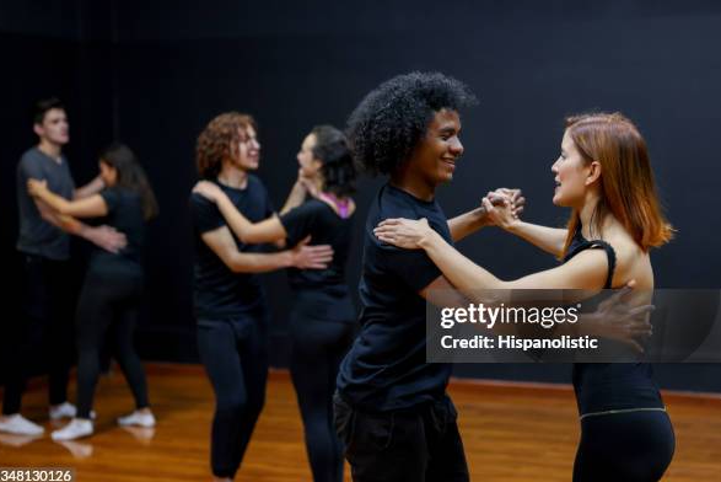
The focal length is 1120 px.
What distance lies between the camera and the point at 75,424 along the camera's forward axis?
5.65m

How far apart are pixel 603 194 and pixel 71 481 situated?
3030 mm

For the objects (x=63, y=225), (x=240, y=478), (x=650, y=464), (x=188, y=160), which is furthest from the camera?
(x=188, y=160)

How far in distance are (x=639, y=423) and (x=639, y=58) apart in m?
3.92

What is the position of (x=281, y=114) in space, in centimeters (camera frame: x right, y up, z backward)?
(-49, 79, -702)

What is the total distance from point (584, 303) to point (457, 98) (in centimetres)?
60

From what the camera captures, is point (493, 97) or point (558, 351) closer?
point (558, 351)

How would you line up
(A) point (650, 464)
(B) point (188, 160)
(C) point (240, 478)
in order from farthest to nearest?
1. (B) point (188, 160)
2. (C) point (240, 478)
3. (A) point (650, 464)

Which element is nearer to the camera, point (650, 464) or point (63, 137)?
point (650, 464)

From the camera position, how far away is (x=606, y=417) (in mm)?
2696

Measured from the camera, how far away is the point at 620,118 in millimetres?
2843

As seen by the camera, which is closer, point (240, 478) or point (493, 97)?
point (240, 478)

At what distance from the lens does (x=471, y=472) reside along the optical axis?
4969mm

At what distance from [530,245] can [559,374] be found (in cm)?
76

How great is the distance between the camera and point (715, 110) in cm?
608

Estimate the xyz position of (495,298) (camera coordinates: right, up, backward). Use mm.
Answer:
(330, -140, -2741)

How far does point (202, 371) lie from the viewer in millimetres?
7252

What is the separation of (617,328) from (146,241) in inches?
202

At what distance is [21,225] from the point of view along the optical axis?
609 centimetres

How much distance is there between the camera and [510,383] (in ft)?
21.6

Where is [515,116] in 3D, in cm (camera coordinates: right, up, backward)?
(90, 72, -649)

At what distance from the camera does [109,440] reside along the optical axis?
18.3 ft

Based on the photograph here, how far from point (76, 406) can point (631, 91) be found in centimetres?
343
